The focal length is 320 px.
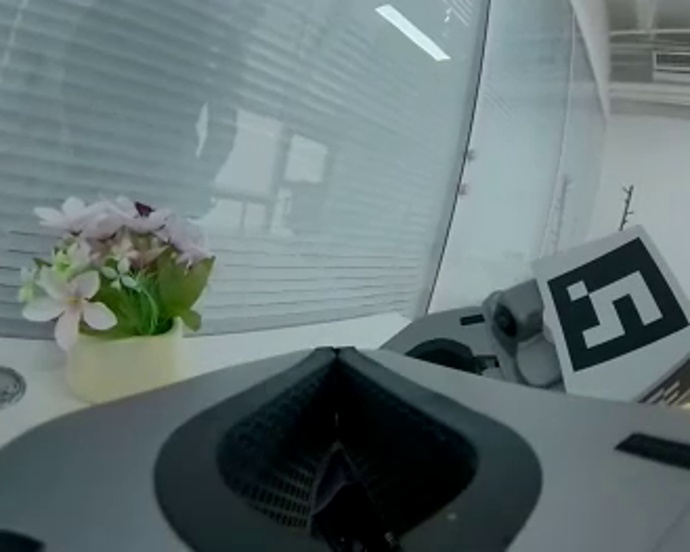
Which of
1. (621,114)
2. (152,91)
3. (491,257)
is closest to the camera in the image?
(152,91)

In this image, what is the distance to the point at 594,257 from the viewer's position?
0.459 ft

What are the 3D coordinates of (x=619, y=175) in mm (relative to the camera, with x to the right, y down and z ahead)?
(2765, -841, 2494)

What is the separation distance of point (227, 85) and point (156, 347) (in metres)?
0.33

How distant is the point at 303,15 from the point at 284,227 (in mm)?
341

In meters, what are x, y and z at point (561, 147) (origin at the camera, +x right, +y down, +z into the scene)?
(1.129, -0.602, 1.362)

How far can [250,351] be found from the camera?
1.507 ft

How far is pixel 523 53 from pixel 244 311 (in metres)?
1.18

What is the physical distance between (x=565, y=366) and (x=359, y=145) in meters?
0.50

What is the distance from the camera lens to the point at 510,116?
0.88 metres

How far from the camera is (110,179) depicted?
0.32 metres

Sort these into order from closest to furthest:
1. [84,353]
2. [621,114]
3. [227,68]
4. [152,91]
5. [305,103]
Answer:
[84,353]
[152,91]
[227,68]
[305,103]
[621,114]

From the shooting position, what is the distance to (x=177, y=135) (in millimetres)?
344

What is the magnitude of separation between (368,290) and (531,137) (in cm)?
93.7

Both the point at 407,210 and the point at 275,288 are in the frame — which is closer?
the point at 275,288

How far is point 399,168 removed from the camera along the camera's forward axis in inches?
24.57

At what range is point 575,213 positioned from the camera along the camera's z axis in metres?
2.02

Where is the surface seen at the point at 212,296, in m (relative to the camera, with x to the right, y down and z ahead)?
(-0.197, 0.037, 0.462)

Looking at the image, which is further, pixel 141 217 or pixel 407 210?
pixel 407 210

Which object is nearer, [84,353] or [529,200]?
[84,353]

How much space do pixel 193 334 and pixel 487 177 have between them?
859 millimetres

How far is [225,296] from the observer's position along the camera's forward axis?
477mm

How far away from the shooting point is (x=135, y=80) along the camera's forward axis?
0.28m
